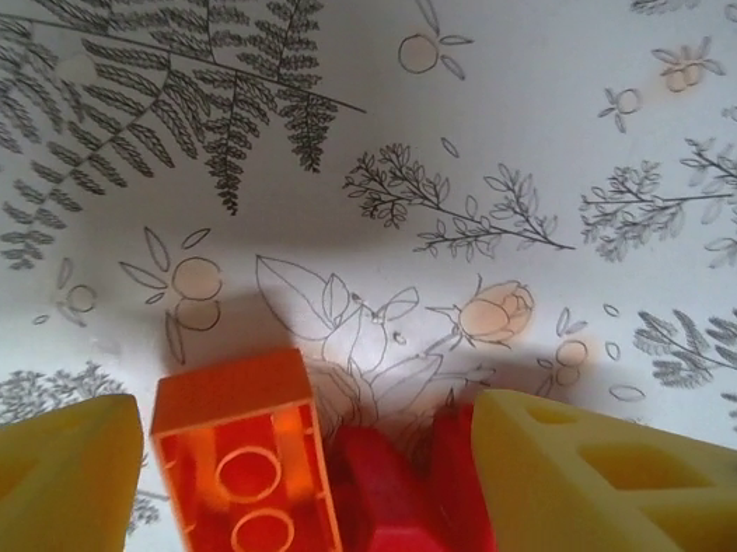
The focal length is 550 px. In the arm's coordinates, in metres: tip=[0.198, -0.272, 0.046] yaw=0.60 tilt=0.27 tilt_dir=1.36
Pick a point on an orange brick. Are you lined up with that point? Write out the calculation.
Orange brick: at (245, 460)
Going straight down, the gripper lands at: (291, 364)
Error right in the picture: about -0.011 m
Error up in the picture: about -0.019 m
Picture right, in the arm's axes = (cos(yaw), sin(yaw)) = (cos(0.60), sin(0.60)) = (0.825, 0.565)
Picture up, in the arm's axes = (-sin(yaw), cos(yaw)) = (-0.565, 0.825)
Move = error right * picture right + error up * picture up = -0.011 * (0.825, 0.565) + (-0.019) * (-0.565, 0.825) = (0.002, -0.022) m
Goal = tip + move = (0.198, -0.272) + (0.002, -0.022) = (0.200, -0.294) m
Distance to move = sqrt(0.002^2 + (-0.022)^2) = 0.022 m
Lined up (within 0.02 m)? 0.022 >= 0.02, so no
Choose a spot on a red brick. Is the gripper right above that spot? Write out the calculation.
Red brick: at (386, 489)
Going straight down, the gripper lands at: (291, 364)
Error right in the picture: about 0.019 m
Error up in the picture: about -0.031 m
Picture right, in the arm's axes = (cos(yaw), sin(yaw)) = (cos(0.60), sin(0.60)) = (0.825, 0.565)
Picture up, in the arm's axes = (-sin(yaw), cos(yaw)) = (-0.565, 0.825)
Move = error right * picture right + error up * picture up = 0.019 * (0.825, 0.565) + (-0.031) * (-0.565, 0.825) = (0.033, -0.015) m
Goal = tip + move = (0.198, -0.272) + (0.033, -0.015) = (0.231, -0.287) m
Distance to move = sqrt(0.033^2 + (-0.015)^2) = 0.036 m
Lined up (within 0.02 m)? 0.036 >= 0.02, so no
